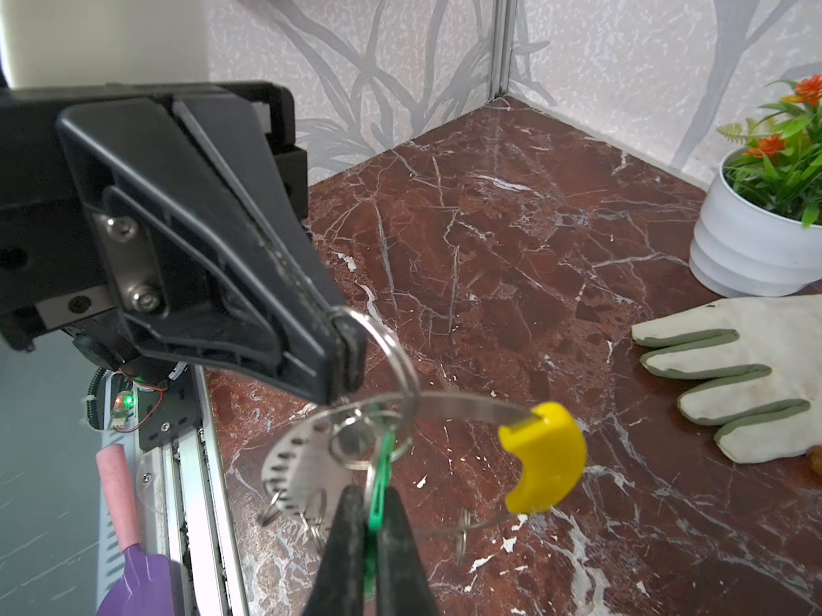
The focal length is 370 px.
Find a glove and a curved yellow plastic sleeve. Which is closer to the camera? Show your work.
Glove: pixel (794, 360), depth ≈ 33.4 cm
Curved yellow plastic sleeve: pixel (542, 446), depth ≈ 9.7 cm
Depths: 9.7 < 33.4
Closer: curved yellow plastic sleeve
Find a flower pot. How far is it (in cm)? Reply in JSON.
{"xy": [754, 252], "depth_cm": 34.6}
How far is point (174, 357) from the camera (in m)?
0.102
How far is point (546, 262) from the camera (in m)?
0.477
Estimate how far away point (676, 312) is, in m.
0.402
